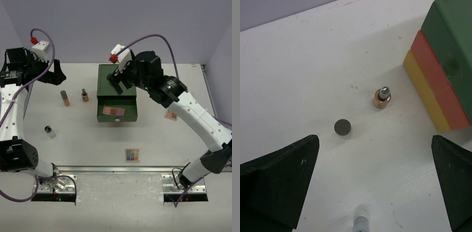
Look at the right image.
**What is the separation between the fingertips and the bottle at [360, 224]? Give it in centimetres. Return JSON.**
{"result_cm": 30.5}

